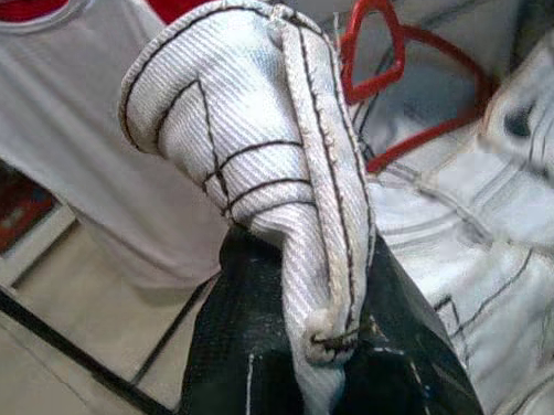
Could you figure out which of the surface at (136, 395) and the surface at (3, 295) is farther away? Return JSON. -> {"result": "surface at (136, 395)"}
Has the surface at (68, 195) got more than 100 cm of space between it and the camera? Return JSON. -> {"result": false}
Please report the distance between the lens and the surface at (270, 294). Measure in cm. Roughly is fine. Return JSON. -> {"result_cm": 6}
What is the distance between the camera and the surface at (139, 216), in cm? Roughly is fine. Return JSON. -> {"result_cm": 82}
